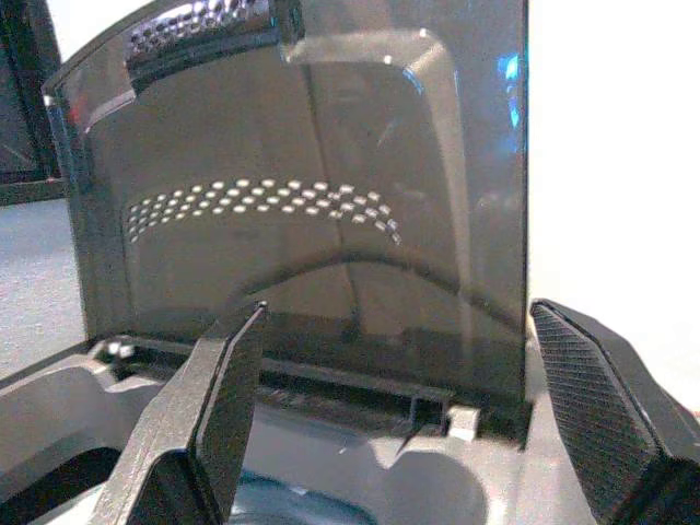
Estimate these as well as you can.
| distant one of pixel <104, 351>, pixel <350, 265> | pixel <104, 351> |
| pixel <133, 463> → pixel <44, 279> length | 62.0cm |
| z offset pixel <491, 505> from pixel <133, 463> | 18.2cm |
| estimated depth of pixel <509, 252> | 27.4cm |
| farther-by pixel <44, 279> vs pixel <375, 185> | 26.1cm |
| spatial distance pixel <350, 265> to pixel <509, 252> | 11.6cm |
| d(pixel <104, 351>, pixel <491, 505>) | 39.2cm |
